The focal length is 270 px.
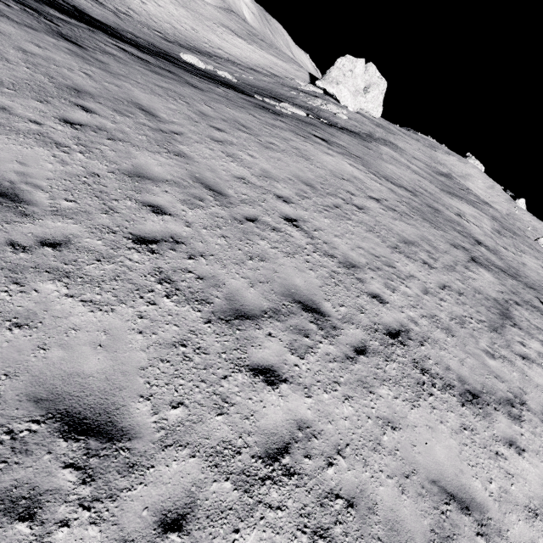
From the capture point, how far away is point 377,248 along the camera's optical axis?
9.12 metres

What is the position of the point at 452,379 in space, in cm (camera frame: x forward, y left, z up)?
(641, -428, -256)

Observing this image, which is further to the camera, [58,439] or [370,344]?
[370,344]

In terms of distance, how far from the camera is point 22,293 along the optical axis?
3.58m

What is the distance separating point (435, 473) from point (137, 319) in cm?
553

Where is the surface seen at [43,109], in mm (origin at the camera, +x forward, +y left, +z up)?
(6395, 5365, 3807)

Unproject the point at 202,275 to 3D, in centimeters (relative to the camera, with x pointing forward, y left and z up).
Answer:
(515, 131, -7)

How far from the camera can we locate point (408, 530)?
12.5 feet

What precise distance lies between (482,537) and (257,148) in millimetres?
11467

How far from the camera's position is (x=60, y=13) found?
13805mm

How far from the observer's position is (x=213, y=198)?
276 inches

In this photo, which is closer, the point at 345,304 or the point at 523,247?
the point at 345,304

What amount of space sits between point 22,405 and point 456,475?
6.58m

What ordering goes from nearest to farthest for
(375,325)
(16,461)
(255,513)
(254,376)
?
(16,461)
(255,513)
(254,376)
(375,325)

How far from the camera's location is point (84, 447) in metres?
2.88

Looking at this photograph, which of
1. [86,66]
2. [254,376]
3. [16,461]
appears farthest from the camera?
[86,66]

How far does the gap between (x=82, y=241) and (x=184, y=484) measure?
3.88 meters

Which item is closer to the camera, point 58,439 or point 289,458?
point 58,439

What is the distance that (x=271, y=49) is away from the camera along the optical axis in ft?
163

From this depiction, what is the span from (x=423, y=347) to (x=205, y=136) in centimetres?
922

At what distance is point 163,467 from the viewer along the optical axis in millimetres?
3062

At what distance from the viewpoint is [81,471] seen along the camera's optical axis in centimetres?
276

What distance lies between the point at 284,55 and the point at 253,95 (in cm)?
4485
